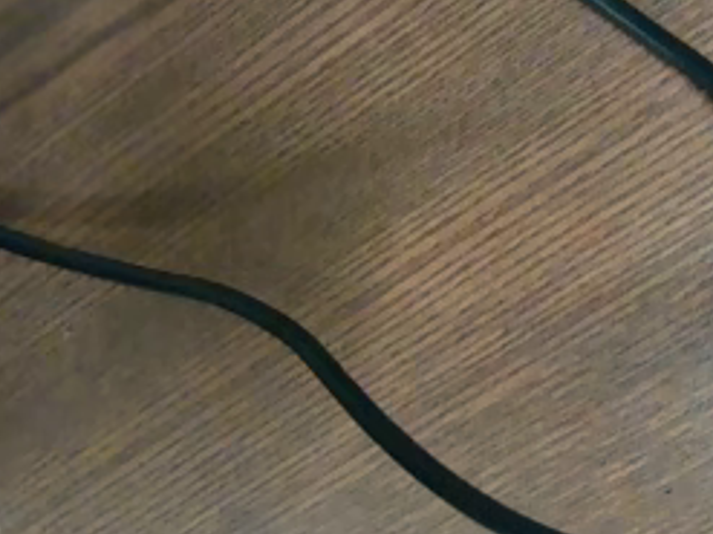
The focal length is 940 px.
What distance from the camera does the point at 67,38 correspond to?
20.8 centimetres

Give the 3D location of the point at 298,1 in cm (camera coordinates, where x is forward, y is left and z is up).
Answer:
(19.6, 1.1, 5.3)

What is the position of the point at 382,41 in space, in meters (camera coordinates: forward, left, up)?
(0.193, -0.006, 0.045)

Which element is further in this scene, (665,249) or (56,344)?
(56,344)

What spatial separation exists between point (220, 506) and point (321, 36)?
0.106 meters

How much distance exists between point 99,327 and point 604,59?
12.3 centimetres

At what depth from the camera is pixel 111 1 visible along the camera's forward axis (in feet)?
0.672

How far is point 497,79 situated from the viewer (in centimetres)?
18.8

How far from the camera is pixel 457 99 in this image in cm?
19.1

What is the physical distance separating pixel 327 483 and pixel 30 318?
75 mm

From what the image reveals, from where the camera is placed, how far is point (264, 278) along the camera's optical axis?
20.6 cm

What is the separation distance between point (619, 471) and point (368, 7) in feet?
0.360

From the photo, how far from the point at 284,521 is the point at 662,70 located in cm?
12.7

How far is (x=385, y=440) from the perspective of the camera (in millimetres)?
202

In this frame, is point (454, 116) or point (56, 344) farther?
point (56, 344)

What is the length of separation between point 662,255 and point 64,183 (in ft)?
0.419

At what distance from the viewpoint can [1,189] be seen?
0.217 m

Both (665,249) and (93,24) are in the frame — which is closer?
(665,249)

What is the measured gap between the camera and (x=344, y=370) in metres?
0.205

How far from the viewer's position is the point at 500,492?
0.201 meters

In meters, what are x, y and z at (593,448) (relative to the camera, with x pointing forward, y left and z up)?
(0.195, -0.051, -0.039)
